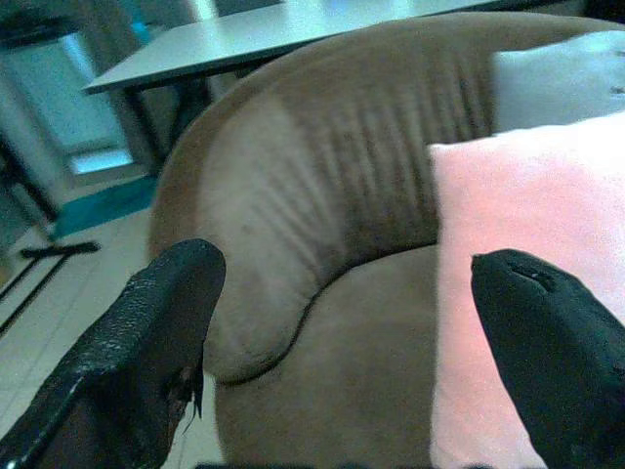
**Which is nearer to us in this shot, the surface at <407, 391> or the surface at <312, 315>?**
The surface at <407, 391> is closer.

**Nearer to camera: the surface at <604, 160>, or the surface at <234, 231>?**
The surface at <604, 160> is the nearer one.

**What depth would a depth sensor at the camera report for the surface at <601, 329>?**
Close to 6.5 centimeters.

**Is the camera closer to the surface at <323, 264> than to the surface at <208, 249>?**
no

